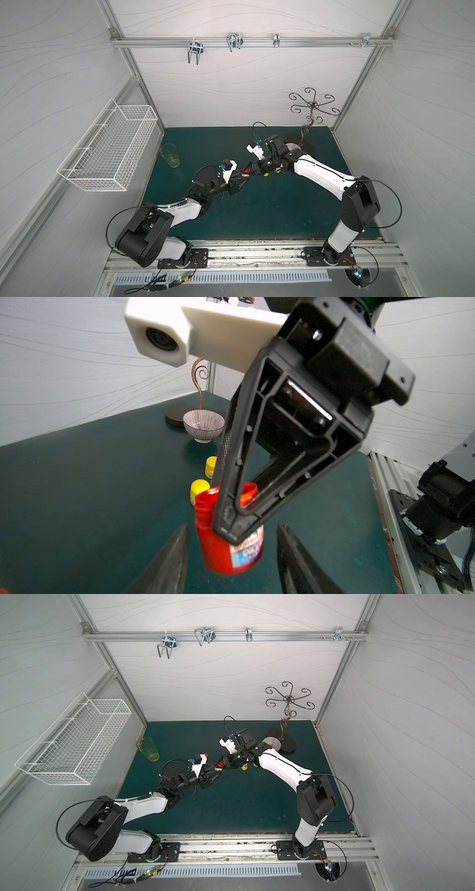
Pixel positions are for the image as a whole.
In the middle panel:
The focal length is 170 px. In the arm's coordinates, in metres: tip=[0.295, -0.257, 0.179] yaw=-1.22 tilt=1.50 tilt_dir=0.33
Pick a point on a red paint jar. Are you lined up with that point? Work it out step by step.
Red paint jar: pixel (223, 548)
Spot straight below the gripper: (235, 534)
Offset right in the image ≈ -0.007 m
Offset up in the image ≈ -0.010 m
Image right, in the arm's axes = (cos(yaw), sin(yaw)) = (cos(-1.22), sin(-1.22)) = (0.344, -0.939)
Image up, in the arm's axes = (-sin(yaw), cos(yaw)) = (0.939, 0.344)
Move = offset right × image right + offset up × image up = -0.007 × (0.344, -0.939) + (-0.010) × (0.939, 0.344) = (-0.012, 0.003) m
Goal = tip + move = (0.295, -0.257) + (-0.012, 0.003) = (0.283, -0.254) m
Distance to move = √((-0.012)² + 0.003²) = 0.012 m
Lined up (within 0.02 m)? 0.012 < 0.02, so yes
